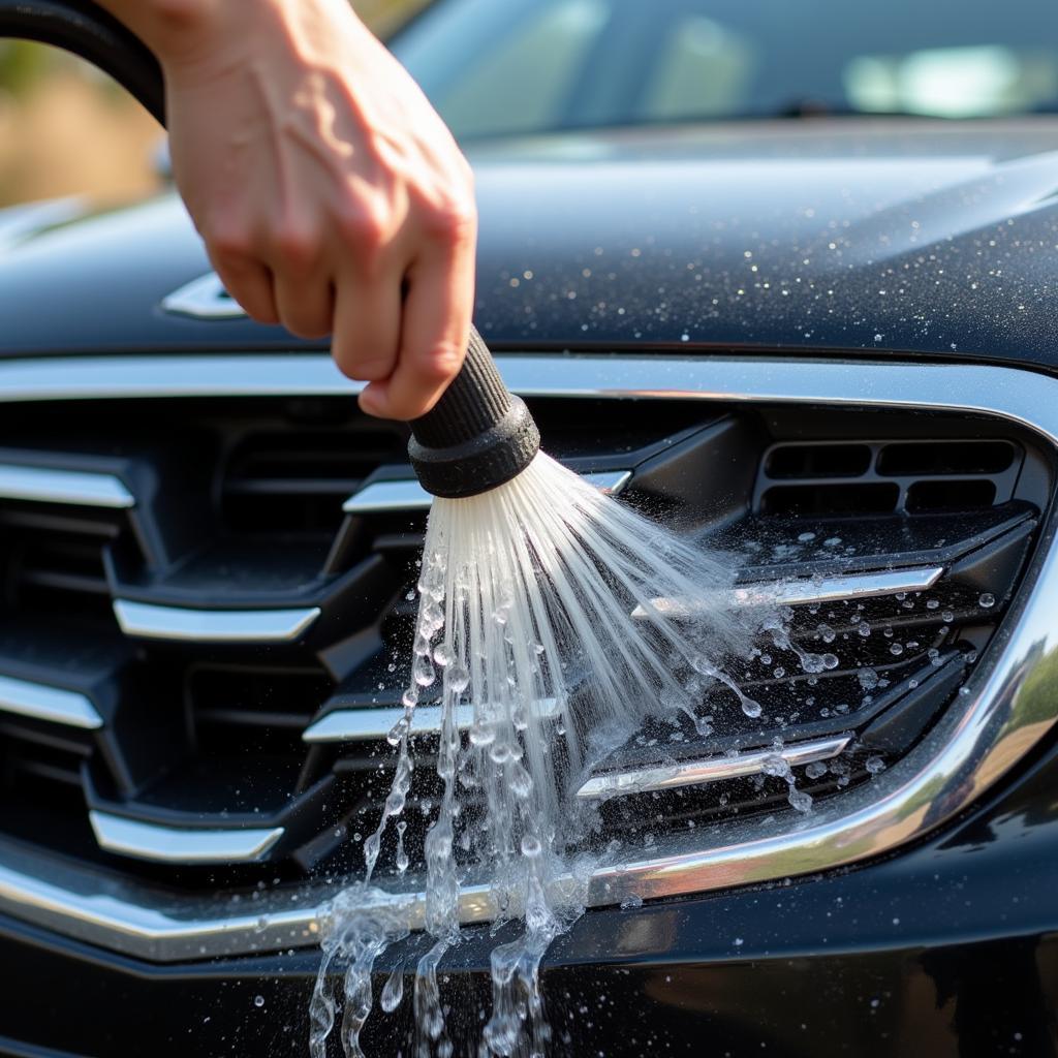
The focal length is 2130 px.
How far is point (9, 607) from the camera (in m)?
0.986
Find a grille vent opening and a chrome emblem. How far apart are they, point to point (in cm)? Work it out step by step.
Grille vent opening: pixel (885, 476), depth: about 81.4 cm
Chrome emblem: pixel (204, 300), depth: about 93.3 cm
Offset in the image plane: about 29.0 cm
Depth offset = 93.3 - 81.4 = 11.9 cm
Distance = sqrt(offset in the image plane^2 + depth offset^2) = sqrt(29.0^2 + 11.9^2) = 31.3 cm
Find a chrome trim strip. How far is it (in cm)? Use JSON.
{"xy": [816, 589], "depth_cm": 77.8}
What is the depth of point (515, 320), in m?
0.865
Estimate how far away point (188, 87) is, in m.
0.625
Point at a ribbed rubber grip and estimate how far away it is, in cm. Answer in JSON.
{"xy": [473, 431], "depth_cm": 71.3}
